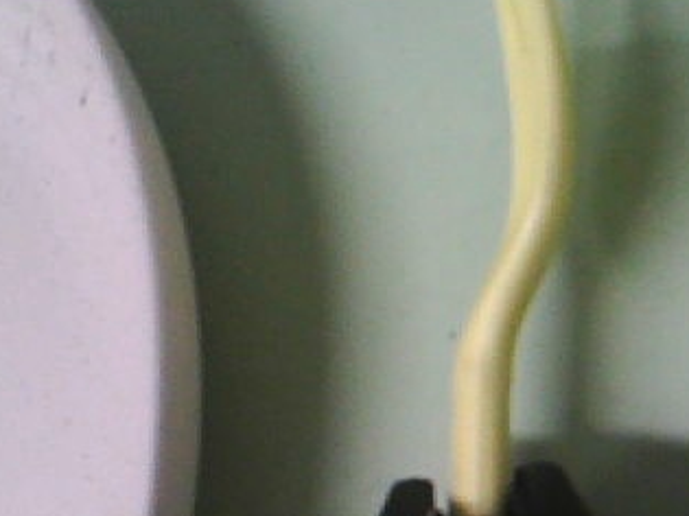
Operator: Which would the camera see as farther away: the surface at x=31, y=7 or the surface at x=232, y=202?
A) the surface at x=31, y=7
B) the surface at x=232, y=202
Robot: A
Operator: Tell me whether the surface at x=668, y=145 is closer to the camera than the surface at x=130, y=210.
A) No
B) Yes
Robot: B
Operator: Would the surface at x=434, y=7 be farther from the viewpoint than the surface at x=414, y=493?
A) No
B) Yes
Robot: B
Operator: Distance of the surface at x=464, y=25 from the lens?
A) 134 millimeters
B) 71 millimeters
Robot: A
